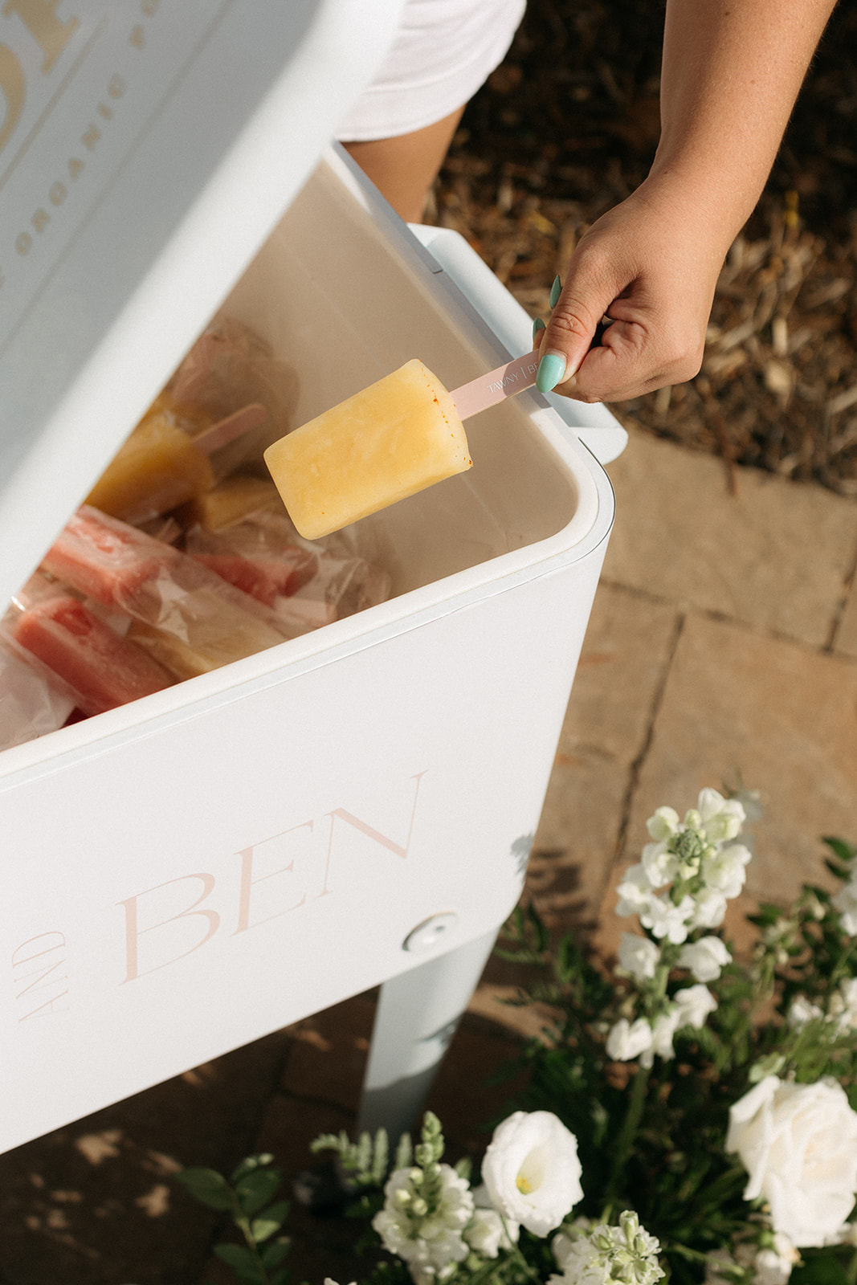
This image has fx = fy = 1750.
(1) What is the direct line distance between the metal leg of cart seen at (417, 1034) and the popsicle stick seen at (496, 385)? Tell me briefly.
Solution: Just about 48.8 centimetres.
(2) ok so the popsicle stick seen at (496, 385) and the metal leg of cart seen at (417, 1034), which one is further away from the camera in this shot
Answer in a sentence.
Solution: I think the metal leg of cart.
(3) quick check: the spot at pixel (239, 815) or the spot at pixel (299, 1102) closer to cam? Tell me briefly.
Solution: Looks like the spot at pixel (239, 815).
